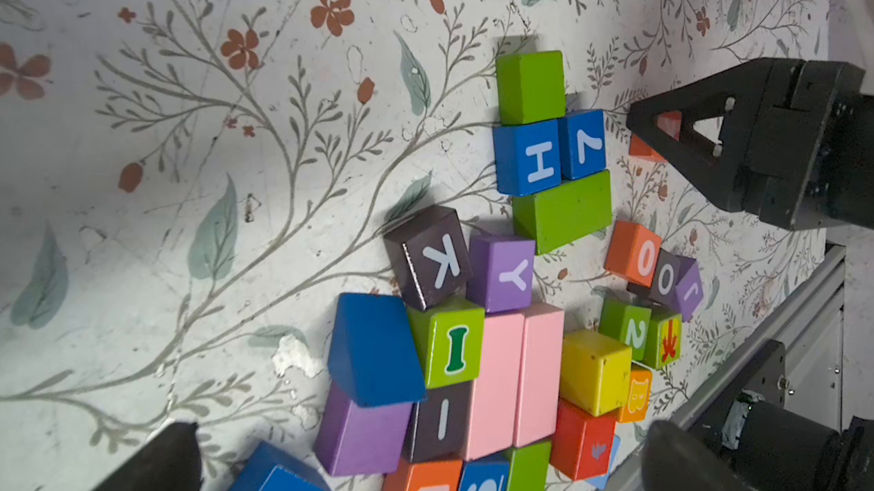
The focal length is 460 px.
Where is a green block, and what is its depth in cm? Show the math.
Pixel: (569, 210)
Opposite edges: (557, 186), (574, 240)
Size in the image = sqrt((574 - 557)**2 + (240 - 186)**2) = 57 px
Actual size ~ 3.0 cm
Distance from the camera = focal length * actual size / size in the image = 460 * 3.0 / 57 = 24.2 cm
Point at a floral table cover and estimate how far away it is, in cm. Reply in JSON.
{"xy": [167, 0], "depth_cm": 14.6}
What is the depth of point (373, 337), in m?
0.18
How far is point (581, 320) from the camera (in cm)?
27.5
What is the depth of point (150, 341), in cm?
14.9
